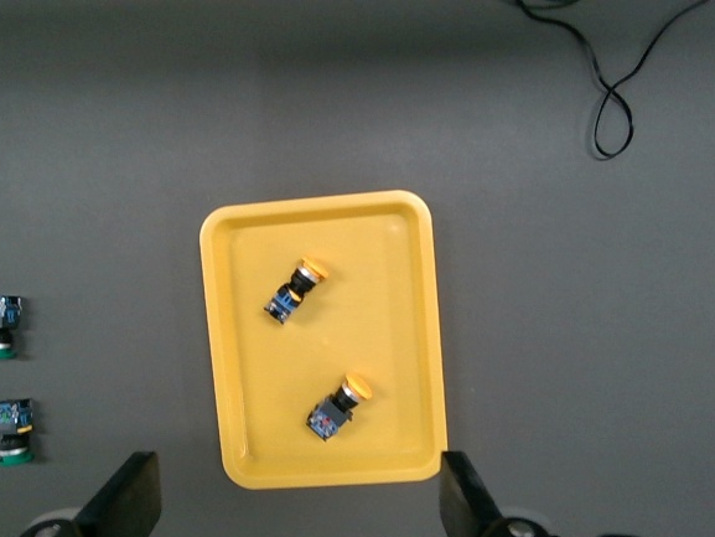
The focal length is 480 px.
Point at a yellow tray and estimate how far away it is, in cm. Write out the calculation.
Pixel: (369, 321)
Endpoints: (312, 199), (338, 484)
Size in pixels = sqrt((338 - 312)^2 + (484 - 199)^2) = 286 px
Actual size ≈ 33.1 cm
Distance from the camera = focal length * actual size / size in pixels = 480 * 33.1 / 286 = 55.6 cm
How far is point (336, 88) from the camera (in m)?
0.558
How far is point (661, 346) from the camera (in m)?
0.550
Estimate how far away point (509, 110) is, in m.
0.545
